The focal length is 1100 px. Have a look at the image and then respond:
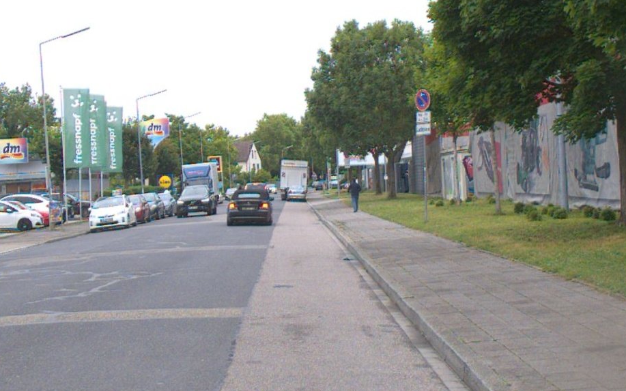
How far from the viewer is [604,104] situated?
20.0 metres

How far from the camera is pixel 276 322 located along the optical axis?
12096mm

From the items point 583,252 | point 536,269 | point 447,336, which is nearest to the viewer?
point 447,336

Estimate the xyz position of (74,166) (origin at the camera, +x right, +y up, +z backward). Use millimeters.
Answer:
(-12502, 1465, -57488)

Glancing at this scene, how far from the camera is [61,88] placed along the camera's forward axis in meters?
57.2

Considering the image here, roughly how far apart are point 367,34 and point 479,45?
41.4 meters

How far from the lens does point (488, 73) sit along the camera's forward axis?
864 inches

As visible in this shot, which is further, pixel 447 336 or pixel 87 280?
pixel 87 280

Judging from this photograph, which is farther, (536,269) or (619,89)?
(619,89)

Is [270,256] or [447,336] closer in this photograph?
[447,336]

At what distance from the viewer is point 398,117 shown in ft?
251

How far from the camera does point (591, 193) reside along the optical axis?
32191mm

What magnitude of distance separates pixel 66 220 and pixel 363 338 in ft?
157

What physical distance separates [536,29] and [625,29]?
6.78 meters

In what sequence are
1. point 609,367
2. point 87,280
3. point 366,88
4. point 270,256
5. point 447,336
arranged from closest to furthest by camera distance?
1. point 609,367
2. point 447,336
3. point 87,280
4. point 270,256
5. point 366,88

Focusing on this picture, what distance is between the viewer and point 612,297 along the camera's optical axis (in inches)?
467

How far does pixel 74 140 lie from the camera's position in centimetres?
5756

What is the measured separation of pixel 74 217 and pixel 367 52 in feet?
62.2

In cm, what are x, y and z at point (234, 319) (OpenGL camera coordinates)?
(-89, -133, -1250)

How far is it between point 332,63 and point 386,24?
3915 millimetres

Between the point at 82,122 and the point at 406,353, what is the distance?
49682mm

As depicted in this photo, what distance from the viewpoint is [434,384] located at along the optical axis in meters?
8.54

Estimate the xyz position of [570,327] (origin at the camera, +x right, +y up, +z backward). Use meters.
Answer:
(2.34, -1.15, -10.07)
